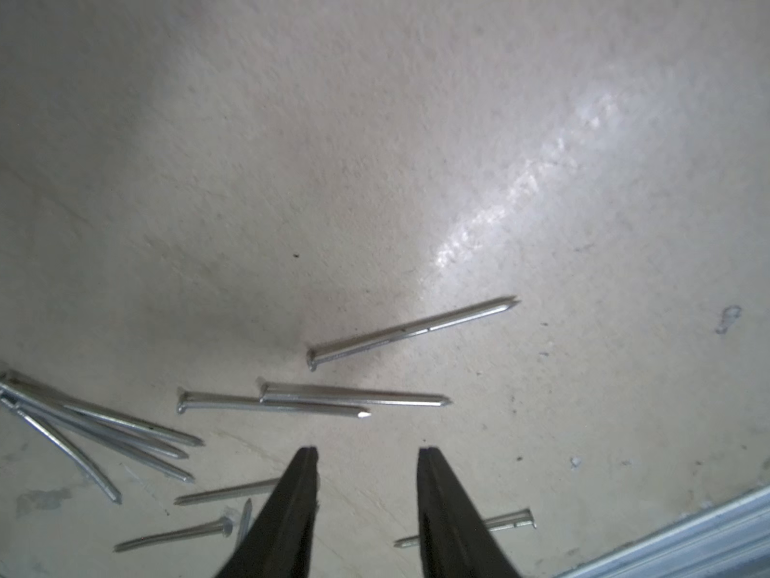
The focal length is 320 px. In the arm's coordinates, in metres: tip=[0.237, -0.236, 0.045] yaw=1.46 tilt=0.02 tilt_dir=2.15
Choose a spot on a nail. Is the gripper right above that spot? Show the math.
Nail: pixel (336, 350)
Where the gripper would land: (374, 383)
Gap right in the image: about -0.014 m
Gap up in the image: about 0.016 m
Image right, in the arm's axes = (cos(yaw), sin(yaw)) = (cos(1.46), sin(1.46)) = (0.111, 0.994)
Image up, in the arm's axes = (-sin(yaw), cos(yaw)) = (-0.994, 0.111)
Move = gap right * image right + gap up * image up = -0.014 * (0.111, 0.994) + 0.016 * (-0.994, 0.111) = (-0.017, -0.012) m
Target = tip + move = (0.237, -0.236) + (-0.017, -0.012) = (0.220, -0.248) m
Distance to move = sqrt((-0.017)^2 + (-0.012)^2) = 0.021 m
Lined up (within 0.02 m)? 0.021 >= 0.02, so no
